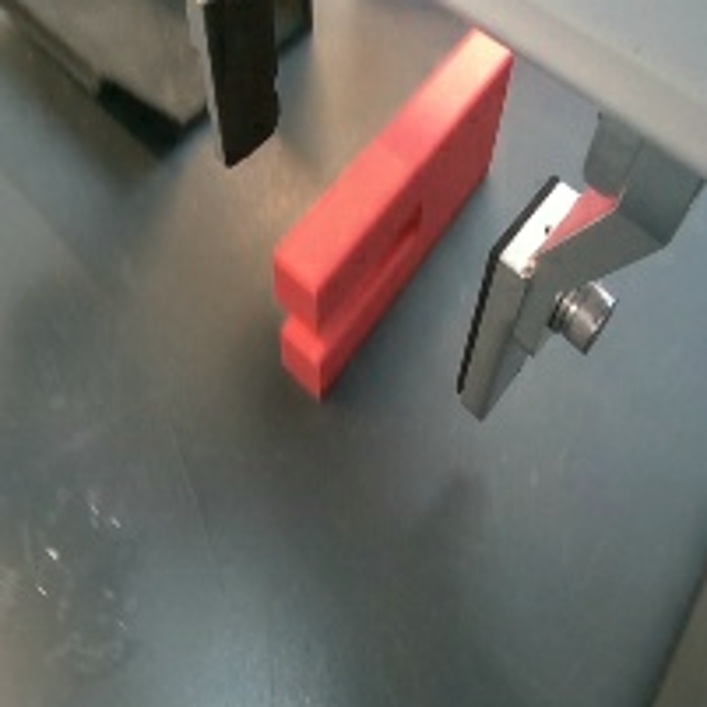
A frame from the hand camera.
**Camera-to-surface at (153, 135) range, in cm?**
21.9 centimeters

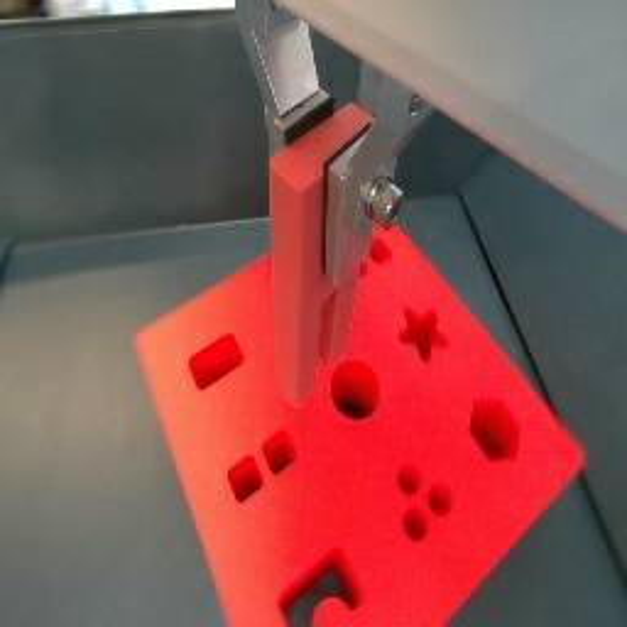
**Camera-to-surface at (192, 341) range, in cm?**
28.5 centimeters

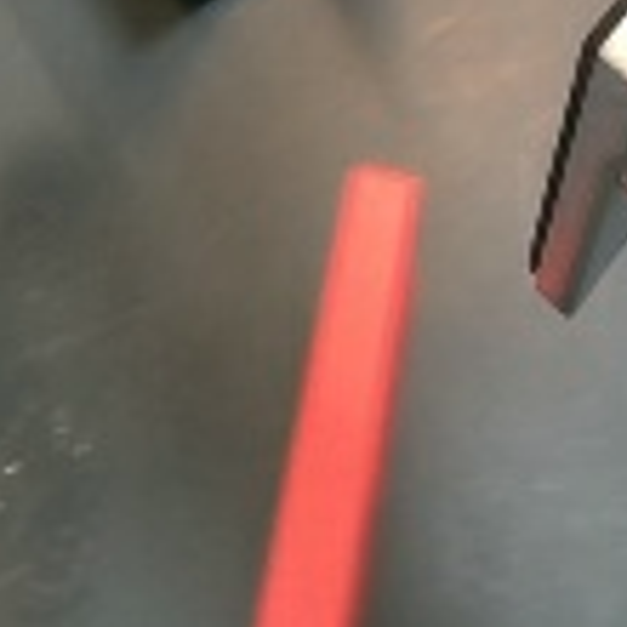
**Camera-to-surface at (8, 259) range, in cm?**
24.3 centimeters

